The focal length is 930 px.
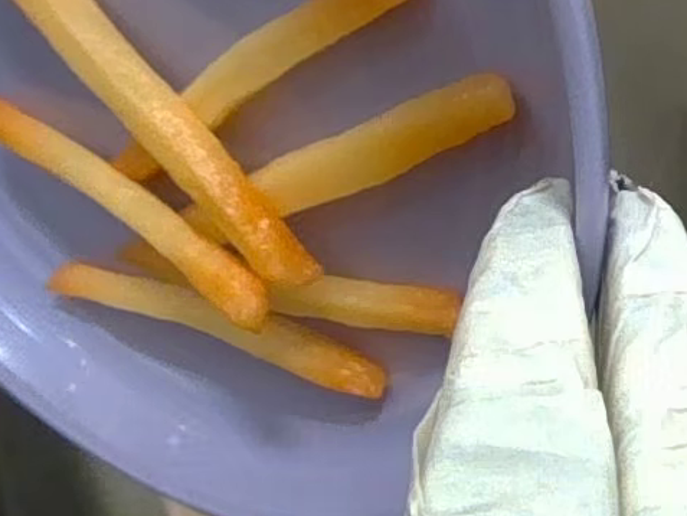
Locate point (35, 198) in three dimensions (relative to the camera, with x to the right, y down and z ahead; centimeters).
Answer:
(-7.1, -1.4, 23.2)

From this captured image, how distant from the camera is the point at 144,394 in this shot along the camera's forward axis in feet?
0.766

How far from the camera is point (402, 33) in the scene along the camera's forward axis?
0.165 metres

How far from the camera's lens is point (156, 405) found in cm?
23.2

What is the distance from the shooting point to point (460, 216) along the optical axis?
0.174 m

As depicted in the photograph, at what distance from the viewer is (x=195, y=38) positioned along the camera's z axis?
19.2 cm

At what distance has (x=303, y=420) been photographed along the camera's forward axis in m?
0.215

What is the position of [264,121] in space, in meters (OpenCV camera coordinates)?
(-0.015, -0.027, 0.188)

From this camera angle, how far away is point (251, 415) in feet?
0.730

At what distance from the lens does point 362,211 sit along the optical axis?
18.6cm

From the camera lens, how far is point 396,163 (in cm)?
16.9

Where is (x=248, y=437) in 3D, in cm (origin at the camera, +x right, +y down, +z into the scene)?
(-2.1, 4.2, 22.1)
